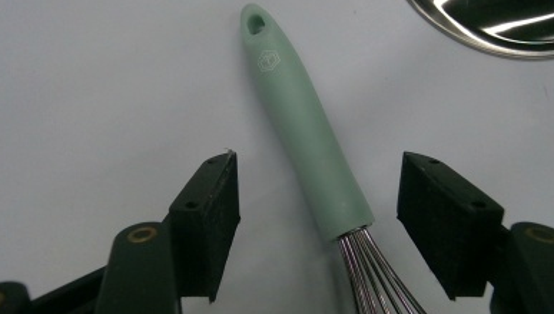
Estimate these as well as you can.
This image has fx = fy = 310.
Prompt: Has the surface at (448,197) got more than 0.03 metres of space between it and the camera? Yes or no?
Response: Yes

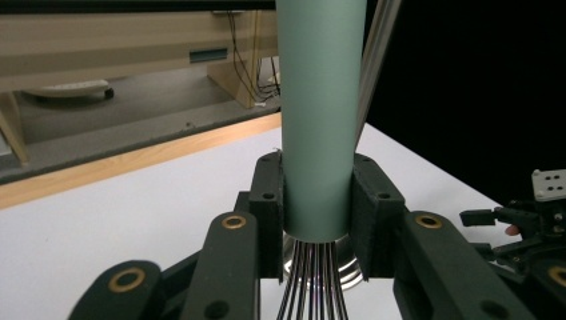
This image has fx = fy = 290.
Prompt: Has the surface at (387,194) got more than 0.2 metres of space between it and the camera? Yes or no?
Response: No

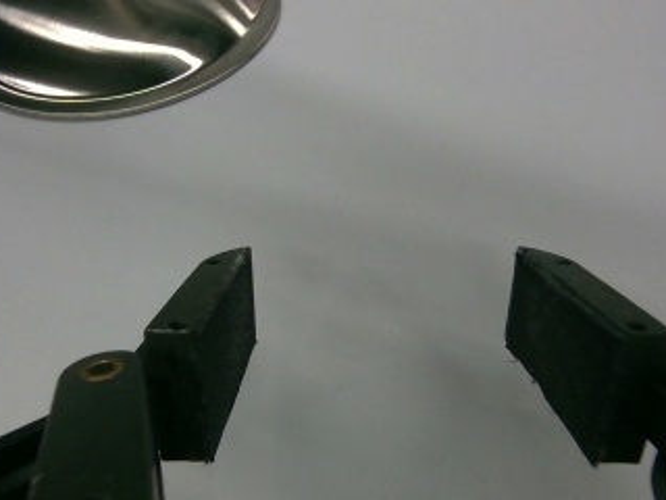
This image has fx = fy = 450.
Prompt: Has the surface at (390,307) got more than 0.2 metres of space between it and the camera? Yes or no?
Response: No

